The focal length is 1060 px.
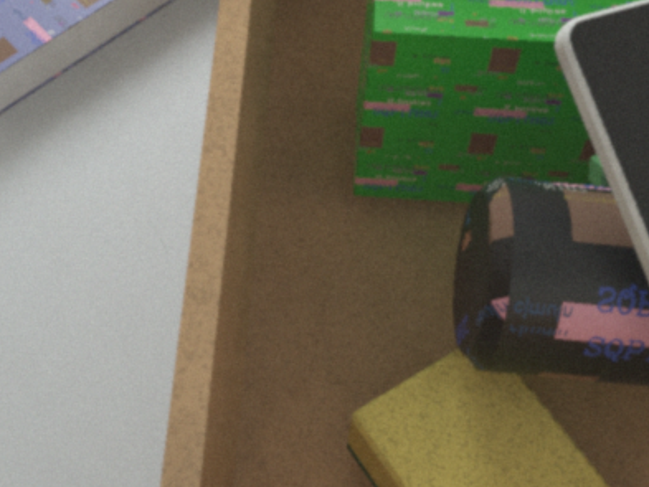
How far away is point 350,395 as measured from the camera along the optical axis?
1.551 feet

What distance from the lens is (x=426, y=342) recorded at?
1.599ft

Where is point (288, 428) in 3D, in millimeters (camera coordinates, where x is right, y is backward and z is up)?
(-16, -463, -82)

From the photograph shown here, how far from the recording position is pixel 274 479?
1.482ft

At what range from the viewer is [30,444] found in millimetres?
457

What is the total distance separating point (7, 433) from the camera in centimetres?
45.9

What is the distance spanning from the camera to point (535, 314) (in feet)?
1.267

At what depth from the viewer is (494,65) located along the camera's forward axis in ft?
1.462

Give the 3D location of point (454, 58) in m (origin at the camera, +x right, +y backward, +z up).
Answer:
(0.054, -0.443, 0.076)

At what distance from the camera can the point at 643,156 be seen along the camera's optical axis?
0.375 m

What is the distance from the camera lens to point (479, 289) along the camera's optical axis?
40.3cm
